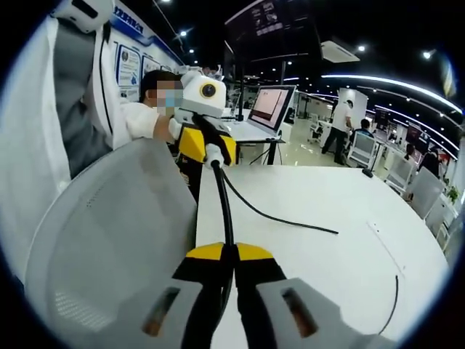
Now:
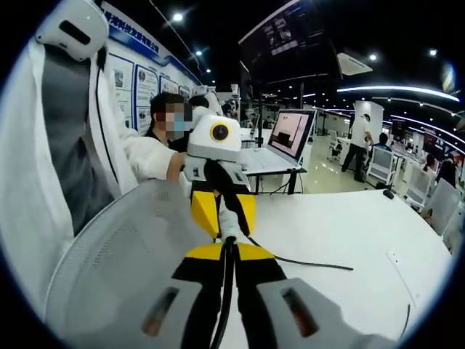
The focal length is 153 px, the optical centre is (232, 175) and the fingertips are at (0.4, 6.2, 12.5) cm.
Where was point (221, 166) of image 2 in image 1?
[206, 119]
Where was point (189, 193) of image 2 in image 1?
[178, 133]
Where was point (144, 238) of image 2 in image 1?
[133, 189]
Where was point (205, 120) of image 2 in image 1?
[196, 79]
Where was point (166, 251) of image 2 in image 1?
[153, 204]
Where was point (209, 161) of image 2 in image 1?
[196, 115]
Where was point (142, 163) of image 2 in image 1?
[131, 123]
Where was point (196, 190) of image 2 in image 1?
[186, 127]
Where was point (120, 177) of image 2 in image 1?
[113, 133]
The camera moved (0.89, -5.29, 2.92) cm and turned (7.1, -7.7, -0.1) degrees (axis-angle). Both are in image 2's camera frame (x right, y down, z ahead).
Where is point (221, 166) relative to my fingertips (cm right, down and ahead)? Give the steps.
Match in image 1: (206, 119)
Lens distortion: too large to triangulate
Estimated depth ≈ 22.8 cm
Right of the camera ≈ -1.5 cm
Down from the camera ≈ -1.4 cm
From the fingertips = (right, down, depth) - fingertips = (-1.5, -1.4, 22.8) - (0.4, 6.2, 12.5) = (-1.9, -7.6, 10.3) cm
Between the fingers? no
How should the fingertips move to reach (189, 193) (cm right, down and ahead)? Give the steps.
Match in image 1: (178, 133)
Lens distortion: too large to triangulate
Estimated depth ≈ 17.2 cm
Right of the camera ≈ -5.0 cm
Down from the camera ≈ 2.1 cm
From the fingertips = (right, down, depth) - fingertips = (-5.0, 2.1, 17.2) - (0.4, 6.2, 12.5) = (-5.4, -4.1, 4.7) cm
Between the fingers? no
